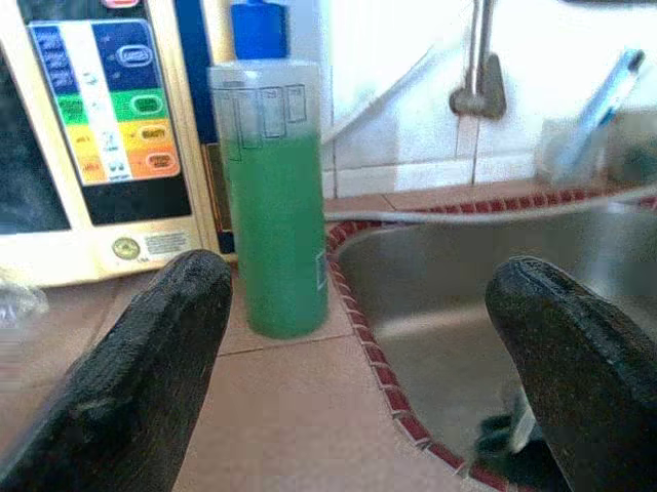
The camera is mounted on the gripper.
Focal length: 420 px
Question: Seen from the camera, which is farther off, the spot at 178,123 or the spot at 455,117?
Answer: The spot at 455,117

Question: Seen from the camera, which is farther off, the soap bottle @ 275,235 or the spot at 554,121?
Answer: The spot at 554,121

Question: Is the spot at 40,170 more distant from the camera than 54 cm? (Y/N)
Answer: N

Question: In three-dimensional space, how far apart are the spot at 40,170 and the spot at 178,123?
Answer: 9.2 cm

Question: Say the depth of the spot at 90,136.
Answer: 26.2 cm

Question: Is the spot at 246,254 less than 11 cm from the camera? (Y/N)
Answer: N

